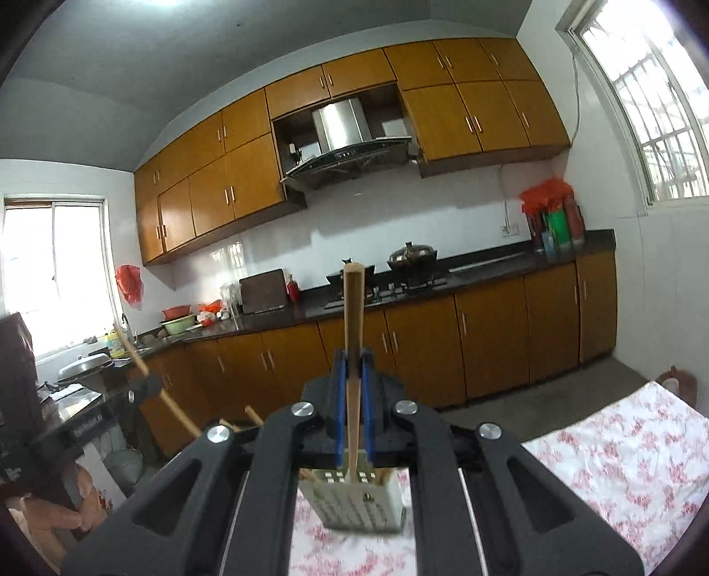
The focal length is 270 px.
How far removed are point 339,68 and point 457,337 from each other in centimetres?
190.3

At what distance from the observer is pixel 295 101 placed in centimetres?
152.4

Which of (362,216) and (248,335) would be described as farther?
(362,216)

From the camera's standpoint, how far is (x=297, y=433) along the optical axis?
0.068 m

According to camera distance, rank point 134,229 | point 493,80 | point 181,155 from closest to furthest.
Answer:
1. point 493,80
2. point 181,155
3. point 134,229

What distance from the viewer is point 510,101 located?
125.6cm

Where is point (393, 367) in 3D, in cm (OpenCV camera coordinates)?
(22.6, 43.8, 146.3)

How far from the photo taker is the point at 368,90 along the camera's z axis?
1.448 m

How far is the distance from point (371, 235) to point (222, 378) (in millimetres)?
1489

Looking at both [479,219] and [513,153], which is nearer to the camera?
[513,153]

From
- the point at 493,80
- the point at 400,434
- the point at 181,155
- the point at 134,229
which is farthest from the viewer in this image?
the point at 134,229

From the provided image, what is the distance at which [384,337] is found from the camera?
1445 mm

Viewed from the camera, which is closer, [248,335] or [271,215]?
[248,335]

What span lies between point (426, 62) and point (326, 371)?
2.125 metres

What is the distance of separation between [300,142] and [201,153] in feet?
2.641

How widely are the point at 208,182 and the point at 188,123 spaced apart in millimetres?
777

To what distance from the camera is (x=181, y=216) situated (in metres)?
1.822

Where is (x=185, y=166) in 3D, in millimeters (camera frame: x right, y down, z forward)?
(-1368, -1002, 1751)

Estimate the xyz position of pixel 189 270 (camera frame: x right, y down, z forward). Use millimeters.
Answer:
(-1602, -184, 2331)

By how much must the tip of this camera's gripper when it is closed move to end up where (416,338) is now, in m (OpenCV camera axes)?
(0.339, 0.228, 1.285)

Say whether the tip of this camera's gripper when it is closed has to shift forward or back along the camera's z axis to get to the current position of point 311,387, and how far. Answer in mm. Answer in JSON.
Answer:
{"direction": "back", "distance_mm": 34}

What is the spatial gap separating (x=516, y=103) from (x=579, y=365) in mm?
1790

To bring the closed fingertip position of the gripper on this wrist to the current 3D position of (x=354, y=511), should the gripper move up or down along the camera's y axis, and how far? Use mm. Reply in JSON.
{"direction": "down", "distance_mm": 268}

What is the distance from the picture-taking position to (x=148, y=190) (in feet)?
6.114

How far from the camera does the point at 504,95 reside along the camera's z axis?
4.120ft

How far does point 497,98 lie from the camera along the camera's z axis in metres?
1.273

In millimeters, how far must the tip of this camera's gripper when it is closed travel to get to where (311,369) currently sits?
1507
